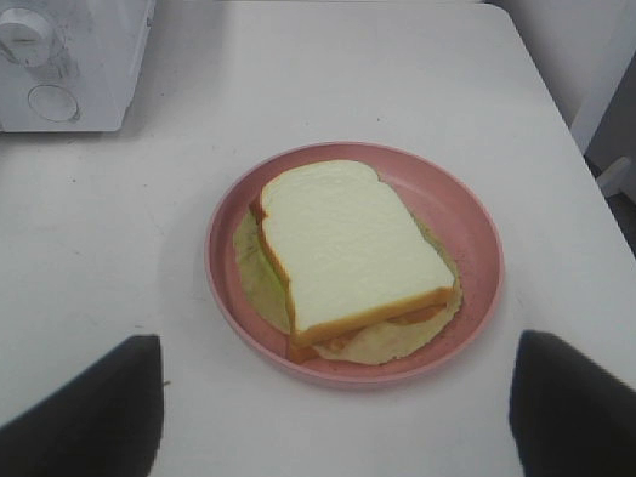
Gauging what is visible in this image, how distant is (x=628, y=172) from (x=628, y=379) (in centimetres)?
106.0

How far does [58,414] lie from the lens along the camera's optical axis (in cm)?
8.7

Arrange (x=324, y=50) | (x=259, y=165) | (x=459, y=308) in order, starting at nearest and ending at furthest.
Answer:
(x=459, y=308), (x=259, y=165), (x=324, y=50)

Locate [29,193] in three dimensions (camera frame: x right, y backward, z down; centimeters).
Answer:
(-22.5, -48.5, -3.5)

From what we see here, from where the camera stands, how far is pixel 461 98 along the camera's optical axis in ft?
1.915

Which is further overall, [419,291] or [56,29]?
[56,29]

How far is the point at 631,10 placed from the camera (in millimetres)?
495

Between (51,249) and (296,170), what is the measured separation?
0.187 metres

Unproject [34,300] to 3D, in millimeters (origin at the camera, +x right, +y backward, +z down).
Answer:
(-191, -422, 42)

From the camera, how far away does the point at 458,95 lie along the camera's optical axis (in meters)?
0.588

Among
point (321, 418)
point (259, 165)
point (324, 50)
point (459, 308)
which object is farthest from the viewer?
point (324, 50)

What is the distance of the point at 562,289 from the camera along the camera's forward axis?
439 mm

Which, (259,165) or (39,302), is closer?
(39,302)

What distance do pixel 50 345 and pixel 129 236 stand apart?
0.318 ft

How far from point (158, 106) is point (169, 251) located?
17.5 centimetres

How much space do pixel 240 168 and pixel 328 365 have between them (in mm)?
203

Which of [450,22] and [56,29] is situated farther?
[450,22]

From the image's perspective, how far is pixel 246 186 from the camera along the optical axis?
1.499 ft

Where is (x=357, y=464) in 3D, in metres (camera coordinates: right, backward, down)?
(0.023, -0.353, 0.129)

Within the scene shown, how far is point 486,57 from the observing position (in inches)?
24.87

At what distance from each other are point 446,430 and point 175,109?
0.365 metres

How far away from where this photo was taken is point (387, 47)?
0.635 m

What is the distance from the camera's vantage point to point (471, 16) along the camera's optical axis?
684 mm
